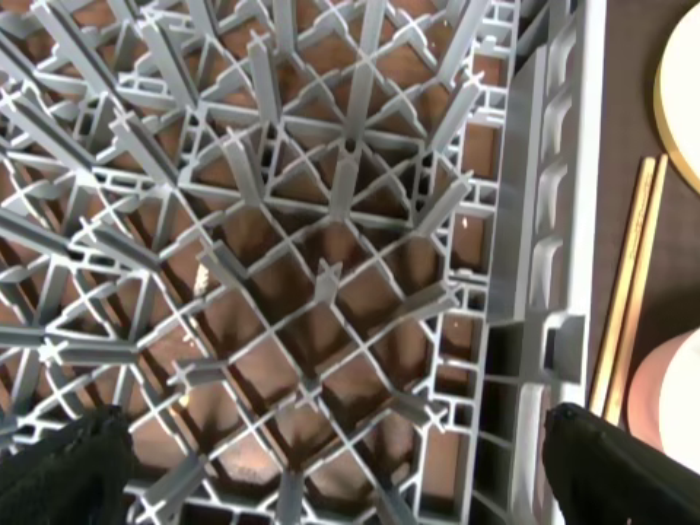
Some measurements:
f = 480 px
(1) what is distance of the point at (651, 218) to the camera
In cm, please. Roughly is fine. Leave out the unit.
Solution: 31
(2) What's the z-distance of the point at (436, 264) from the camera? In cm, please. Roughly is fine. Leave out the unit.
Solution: 30
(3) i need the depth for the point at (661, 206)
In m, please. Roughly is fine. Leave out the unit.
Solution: 0.32
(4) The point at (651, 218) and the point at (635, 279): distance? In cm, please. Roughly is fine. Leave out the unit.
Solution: 4
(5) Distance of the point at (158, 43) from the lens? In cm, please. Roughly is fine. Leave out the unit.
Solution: 23
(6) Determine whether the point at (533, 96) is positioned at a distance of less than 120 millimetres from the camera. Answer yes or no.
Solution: no
